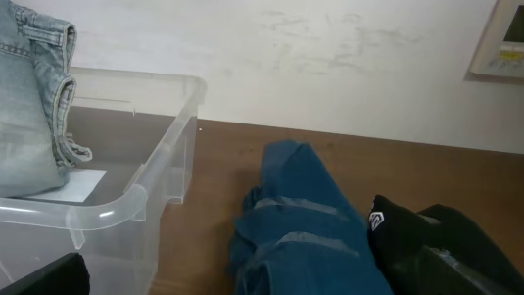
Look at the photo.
> Figure out the distance from the fingertips to the larger black garment at (x=405, y=232). Answer in cm.
26.5 centimeters
> Figure out the distance from the fingertips to the teal garment at (x=312, y=286). Answer in cm.
12.5 centimeters
